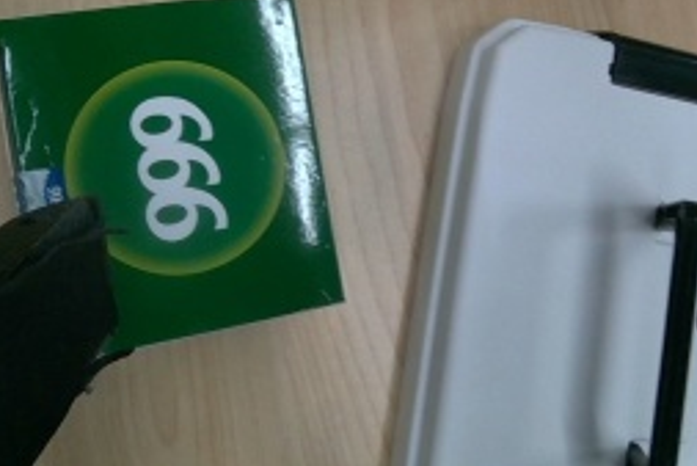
the green box at (158,95) est. width ... 3 inches
deeper object, the green box at (158,95) vs the thin black handle at (651,464) ... the thin black handle
